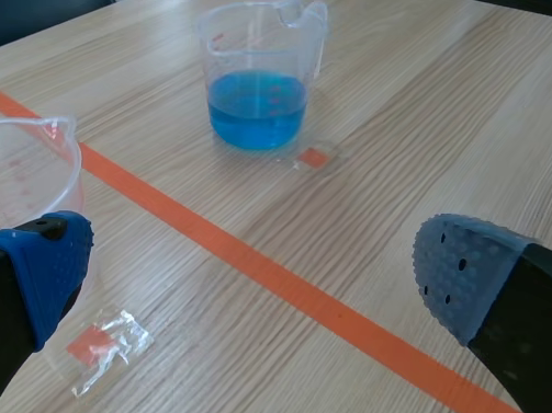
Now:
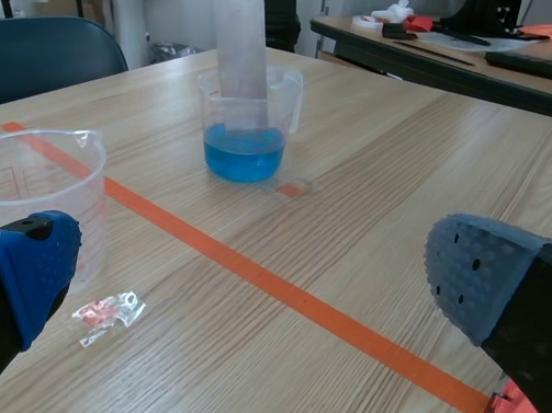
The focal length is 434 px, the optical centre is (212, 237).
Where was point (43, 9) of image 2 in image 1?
out of view
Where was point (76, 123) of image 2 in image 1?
[55, 80]
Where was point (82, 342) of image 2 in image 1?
[75, 390]
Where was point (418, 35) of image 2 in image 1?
out of view
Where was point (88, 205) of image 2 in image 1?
hidden
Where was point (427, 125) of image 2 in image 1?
[474, 55]
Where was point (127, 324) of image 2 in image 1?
[128, 361]
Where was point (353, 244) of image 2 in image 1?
[395, 230]
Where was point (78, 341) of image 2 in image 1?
[70, 388]
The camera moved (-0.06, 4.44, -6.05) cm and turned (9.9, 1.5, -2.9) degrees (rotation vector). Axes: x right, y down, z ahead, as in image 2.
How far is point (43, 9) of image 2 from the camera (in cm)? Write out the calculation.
In image 1: out of view, so can't triangulate
Estimated depth ≈ 199.3 cm
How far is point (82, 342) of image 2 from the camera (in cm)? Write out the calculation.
In image 1: (75, 390)
Lens distortion: small
With the camera's turn undone = (75, 390) rotated by (-9.9, -1.5, 2.9) degrees = (40, 474)
Parallax in y = 474 - 342 = 132 px
Pixels from centre = 474 - 237 = 237 px
Depth = (focal length * move down - pixels from centre * move ahead) / parallax = (434 * 4.44 - 237 * (-6.05)) / 132 = (1926.96 - (-1433.85)) / 132 = 3360.81 / 132 = 25.5 cm
